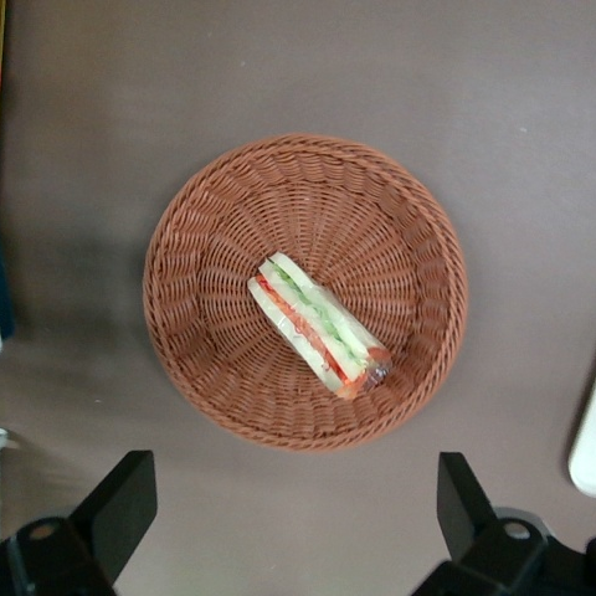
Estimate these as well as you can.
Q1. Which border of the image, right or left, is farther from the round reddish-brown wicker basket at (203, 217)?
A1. Right

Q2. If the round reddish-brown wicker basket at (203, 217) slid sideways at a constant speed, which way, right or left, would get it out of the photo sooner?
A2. Left

